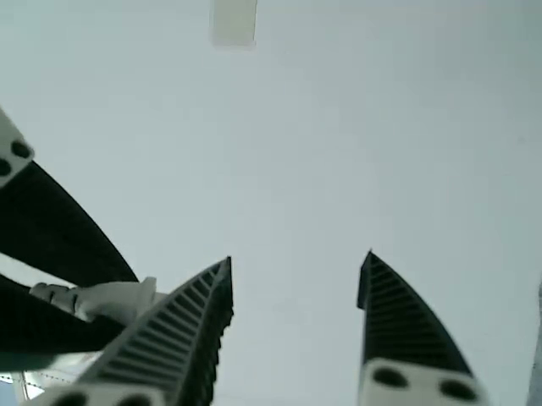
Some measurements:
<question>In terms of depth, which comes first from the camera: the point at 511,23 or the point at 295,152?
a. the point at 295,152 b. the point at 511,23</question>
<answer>b. the point at 511,23</answer>
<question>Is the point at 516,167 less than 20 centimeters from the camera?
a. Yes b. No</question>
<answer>b. No</answer>
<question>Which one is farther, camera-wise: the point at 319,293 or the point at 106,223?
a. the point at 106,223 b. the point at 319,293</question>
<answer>a. the point at 106,223</answer>
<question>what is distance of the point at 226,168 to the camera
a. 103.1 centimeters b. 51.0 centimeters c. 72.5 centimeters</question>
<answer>b. 51.0 centimeters</answer>
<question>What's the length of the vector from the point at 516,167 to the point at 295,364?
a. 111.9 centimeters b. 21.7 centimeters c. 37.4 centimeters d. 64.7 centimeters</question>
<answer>c. 37.4 centimeters</answer>
